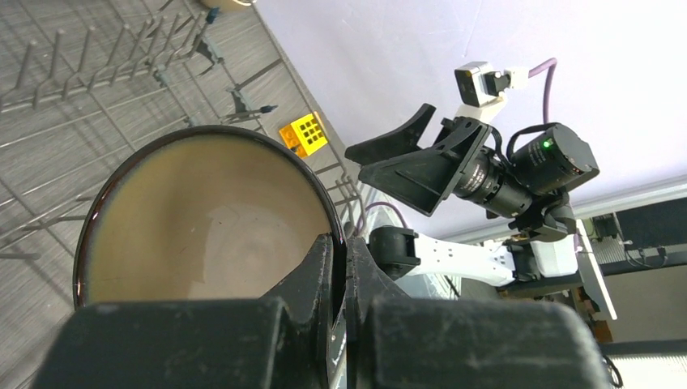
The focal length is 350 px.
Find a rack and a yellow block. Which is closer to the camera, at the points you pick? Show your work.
Rack: pixel (163, 44), depth ~ 47.6 cm
Yellow block: pixel (301, 134), depth ~ 63.0 cm
Compare the depths: 47.6 < 63.0
Closer: rack
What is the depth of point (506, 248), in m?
0.635
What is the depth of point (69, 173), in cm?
33.8
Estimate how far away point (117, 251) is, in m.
0.176
